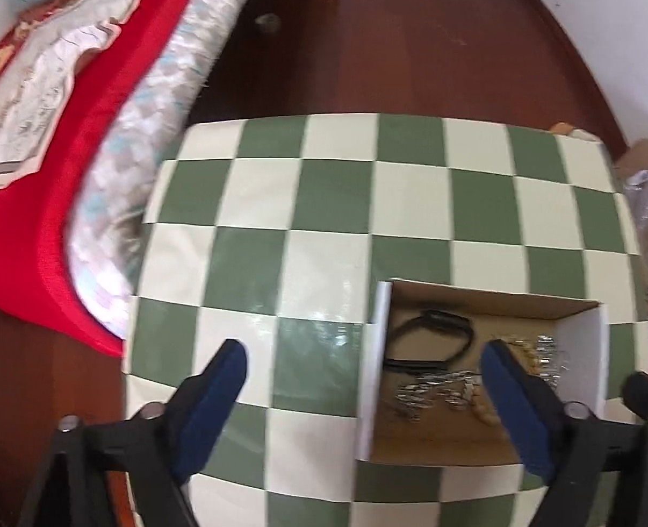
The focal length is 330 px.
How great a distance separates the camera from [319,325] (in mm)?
280

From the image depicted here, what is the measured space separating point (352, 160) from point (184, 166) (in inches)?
7.63

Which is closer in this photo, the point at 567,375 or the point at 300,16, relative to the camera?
the point at 567,375

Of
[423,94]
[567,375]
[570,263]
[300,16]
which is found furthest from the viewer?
[300,16]

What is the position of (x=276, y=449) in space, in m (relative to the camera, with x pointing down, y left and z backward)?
(0.160, 0.045, -0.252)

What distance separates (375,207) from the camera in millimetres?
306

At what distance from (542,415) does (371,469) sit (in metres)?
0.220

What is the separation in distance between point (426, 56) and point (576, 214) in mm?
959

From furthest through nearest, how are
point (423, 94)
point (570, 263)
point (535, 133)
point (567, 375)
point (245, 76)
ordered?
point (245, 76)
point (423, 94)
point (535, 133)
point (570, 263)
point (567, 375)

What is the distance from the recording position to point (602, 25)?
63.6cm

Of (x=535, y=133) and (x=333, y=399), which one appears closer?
(x=333, y=399)

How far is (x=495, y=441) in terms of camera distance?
22.5 centimetres

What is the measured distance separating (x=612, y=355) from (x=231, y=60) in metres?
1.342

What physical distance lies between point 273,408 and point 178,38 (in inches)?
22.65

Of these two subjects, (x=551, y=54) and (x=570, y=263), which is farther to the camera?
(x=551, y=54)

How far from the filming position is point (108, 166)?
34.0cm

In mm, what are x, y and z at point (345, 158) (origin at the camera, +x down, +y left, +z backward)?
(-107, -21, -326)

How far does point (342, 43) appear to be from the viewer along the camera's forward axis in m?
1.008

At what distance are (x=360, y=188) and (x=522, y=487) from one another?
33.4cm

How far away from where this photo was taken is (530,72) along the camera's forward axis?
912mm

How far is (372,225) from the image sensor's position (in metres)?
0.301

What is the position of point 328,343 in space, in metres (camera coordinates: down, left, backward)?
(0.068, -0.003, -0.275)

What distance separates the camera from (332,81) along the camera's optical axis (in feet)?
3.106
